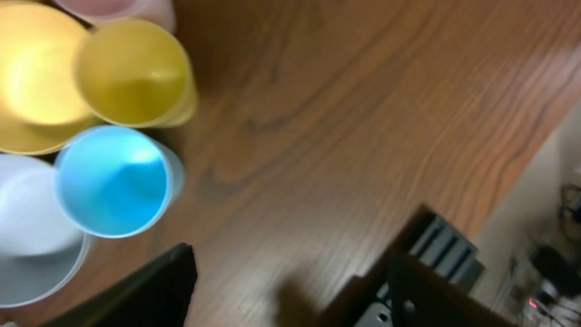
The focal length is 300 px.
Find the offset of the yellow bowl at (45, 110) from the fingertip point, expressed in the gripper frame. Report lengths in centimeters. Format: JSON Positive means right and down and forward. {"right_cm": -22.8, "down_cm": -0.2, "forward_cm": 19.5}
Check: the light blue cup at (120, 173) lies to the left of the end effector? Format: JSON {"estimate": true}
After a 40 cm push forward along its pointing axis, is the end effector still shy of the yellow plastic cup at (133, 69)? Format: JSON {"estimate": false}
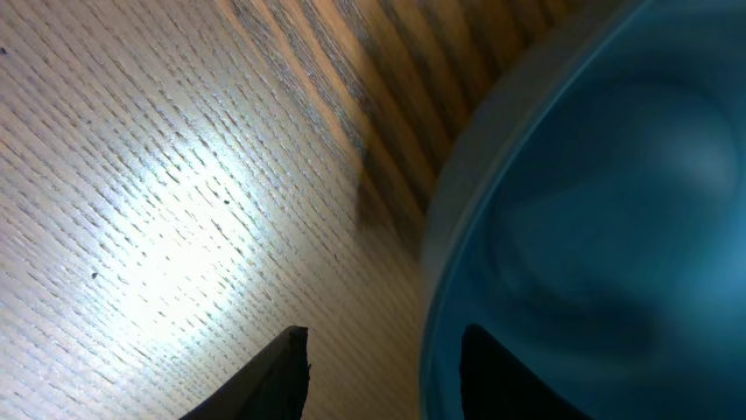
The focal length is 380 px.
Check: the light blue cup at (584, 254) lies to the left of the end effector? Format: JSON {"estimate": false}
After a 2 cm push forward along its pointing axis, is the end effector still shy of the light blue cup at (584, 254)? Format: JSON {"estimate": true}
